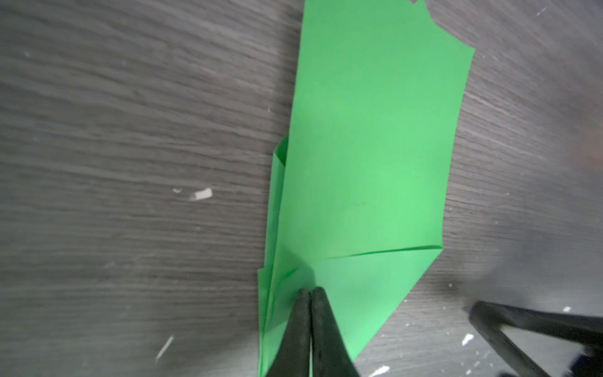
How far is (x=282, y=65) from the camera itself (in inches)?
3.15

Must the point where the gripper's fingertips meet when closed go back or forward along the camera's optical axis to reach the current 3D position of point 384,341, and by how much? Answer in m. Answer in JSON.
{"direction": "forward", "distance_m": 0.025}

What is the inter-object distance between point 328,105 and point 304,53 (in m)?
0.020

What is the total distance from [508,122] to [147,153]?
0.187 meters

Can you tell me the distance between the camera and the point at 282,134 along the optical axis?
8.4 centimetres

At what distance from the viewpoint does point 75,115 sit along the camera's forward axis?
63 mm

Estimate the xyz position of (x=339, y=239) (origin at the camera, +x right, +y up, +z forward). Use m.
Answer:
(0.014, -0.025, 0.097)

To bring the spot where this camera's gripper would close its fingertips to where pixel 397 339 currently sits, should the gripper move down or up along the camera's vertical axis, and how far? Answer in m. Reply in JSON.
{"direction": "down", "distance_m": 0.035}

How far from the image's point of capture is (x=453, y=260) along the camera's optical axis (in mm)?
129

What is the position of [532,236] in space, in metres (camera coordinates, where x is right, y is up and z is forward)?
(0.166, -0.039, 0.156)

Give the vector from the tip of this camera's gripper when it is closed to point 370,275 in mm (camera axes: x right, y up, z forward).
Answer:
(32, 7, 12)

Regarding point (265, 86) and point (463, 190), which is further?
point (463, 190)

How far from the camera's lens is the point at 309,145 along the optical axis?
0.282 feet

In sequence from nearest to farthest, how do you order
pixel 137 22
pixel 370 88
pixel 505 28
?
pixel 137 22 → pixel 370 88 → pixel 505 28

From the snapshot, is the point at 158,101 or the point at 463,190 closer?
the point at 158,101

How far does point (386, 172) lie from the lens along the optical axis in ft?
0.330

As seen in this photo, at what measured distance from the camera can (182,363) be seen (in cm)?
8.3

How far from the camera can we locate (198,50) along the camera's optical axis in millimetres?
71

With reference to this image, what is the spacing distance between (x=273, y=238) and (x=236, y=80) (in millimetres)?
58

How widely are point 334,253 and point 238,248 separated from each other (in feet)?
0.139

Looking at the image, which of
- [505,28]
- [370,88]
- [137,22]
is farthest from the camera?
[505,28]

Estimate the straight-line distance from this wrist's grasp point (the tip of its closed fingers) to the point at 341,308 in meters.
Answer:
0.020

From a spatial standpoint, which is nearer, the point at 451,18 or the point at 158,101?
the point at 158,101

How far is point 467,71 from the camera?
4.37 inches

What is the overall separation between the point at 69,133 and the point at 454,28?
161 mm

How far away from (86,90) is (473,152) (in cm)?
17.2

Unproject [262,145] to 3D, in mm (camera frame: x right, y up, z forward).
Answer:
(-18, 13, 82)
